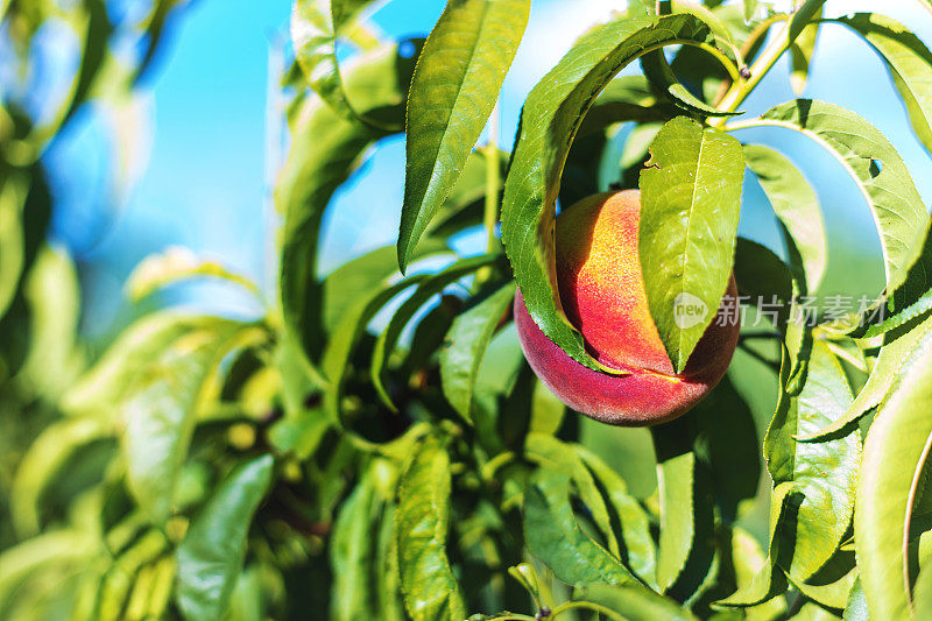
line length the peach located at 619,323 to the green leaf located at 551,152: 61 millimeters.
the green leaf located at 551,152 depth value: 260 millimeters.
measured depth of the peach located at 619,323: 286 millimeters.
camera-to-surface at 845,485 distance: 280 millimeters.
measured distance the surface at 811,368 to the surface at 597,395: 73 millimeters.
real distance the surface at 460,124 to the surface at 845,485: 164 millimeters.
